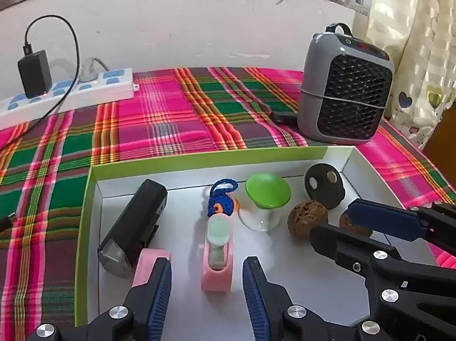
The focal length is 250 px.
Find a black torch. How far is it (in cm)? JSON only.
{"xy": [133, 229], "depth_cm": 14.5}
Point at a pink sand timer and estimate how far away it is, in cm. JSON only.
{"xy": [217, 254], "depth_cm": 14.5}
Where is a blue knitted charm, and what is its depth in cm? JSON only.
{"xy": [221, 197], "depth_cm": 17.6}
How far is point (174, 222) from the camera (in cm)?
18.1
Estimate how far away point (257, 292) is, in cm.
9.2
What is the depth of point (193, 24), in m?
0.408
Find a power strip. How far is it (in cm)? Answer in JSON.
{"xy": [64, 99], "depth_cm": 28.8}
